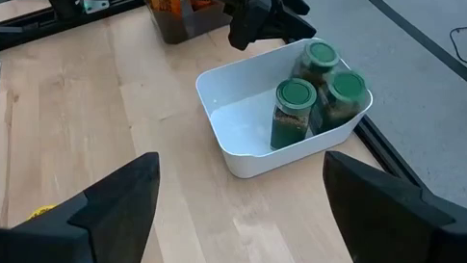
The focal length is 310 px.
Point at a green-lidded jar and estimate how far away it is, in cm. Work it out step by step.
Pixel: (295, 93)
Edge pixels: (273, 112), (308, 116)
Size in the image = √((308 − 273)² + (116 − 112)²) = 35 px
True size ≈ 4.0 cm
Distance from the camera = focal length × true size ÷ size in the image = 310 × 4.0 ÷ 35 = 35.4 cm
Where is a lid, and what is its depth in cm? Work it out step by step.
Pixel: (347, 83)
Edge pixels: (328, 86), (365, 86)
Size in the image = 365 − 328 = 37 px
True size ≈ 4.1 cm
Distance from the camera = focal length × true size ÷ size in the image = 310 × 4.1 ÷ 37 = 34.4 cm
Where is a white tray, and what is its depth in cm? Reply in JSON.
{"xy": [235, 88], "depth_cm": 46.2}
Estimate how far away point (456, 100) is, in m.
1.41
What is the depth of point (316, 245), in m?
0.36
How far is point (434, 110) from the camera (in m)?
1.39
